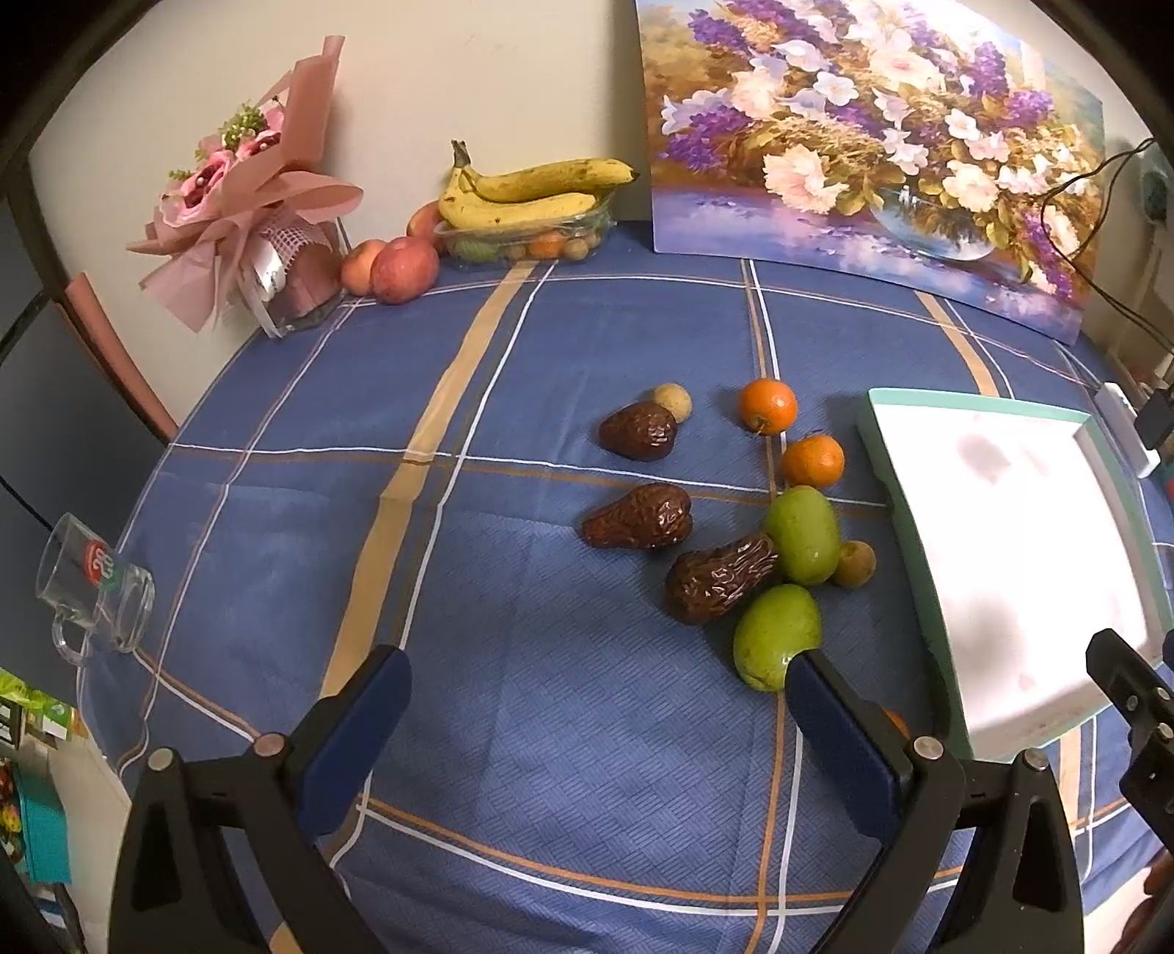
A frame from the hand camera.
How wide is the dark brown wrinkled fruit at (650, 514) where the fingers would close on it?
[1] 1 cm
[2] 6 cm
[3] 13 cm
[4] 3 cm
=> [4]
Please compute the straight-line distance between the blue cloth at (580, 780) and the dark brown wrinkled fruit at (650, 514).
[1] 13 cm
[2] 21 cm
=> [1]
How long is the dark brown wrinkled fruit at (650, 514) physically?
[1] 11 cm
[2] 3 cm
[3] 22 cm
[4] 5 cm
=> [4]
